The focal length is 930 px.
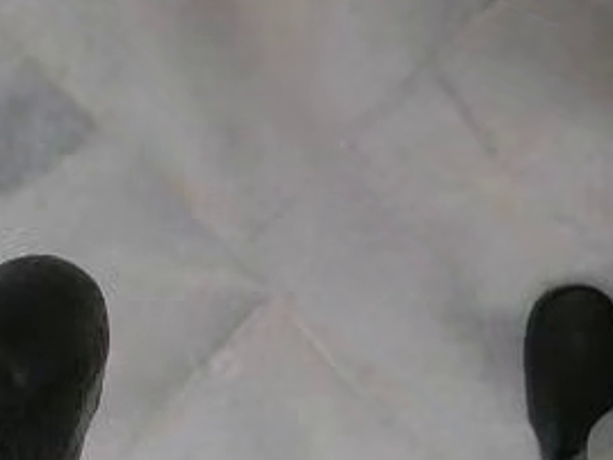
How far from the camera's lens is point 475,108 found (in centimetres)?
62.3

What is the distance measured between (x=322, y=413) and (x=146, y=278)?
0.156 m

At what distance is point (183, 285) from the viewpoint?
66.0cm

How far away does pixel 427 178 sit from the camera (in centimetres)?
62.8

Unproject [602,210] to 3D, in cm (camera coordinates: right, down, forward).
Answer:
(19.6, -1.3, 60.7)

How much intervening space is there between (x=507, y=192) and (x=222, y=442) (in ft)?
0.864

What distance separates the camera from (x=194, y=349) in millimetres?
658

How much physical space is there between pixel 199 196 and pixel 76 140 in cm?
10.0

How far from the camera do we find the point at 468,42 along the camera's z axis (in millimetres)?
624

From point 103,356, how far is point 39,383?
0.079 ft

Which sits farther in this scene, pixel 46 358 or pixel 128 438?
pixel 128 438

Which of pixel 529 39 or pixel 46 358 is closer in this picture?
pixel 46 358

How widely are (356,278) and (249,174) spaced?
0.104 m

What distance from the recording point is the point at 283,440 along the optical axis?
646mm

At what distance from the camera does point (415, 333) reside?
2.063 feet

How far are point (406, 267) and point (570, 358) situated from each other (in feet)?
0.416

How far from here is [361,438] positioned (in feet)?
2.085

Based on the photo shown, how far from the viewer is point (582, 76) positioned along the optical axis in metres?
0.611

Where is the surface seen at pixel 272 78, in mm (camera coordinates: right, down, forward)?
(-22, -104, 648)

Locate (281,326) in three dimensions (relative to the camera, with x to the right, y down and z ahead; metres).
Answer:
(-0.016, 0.067, 0.646)
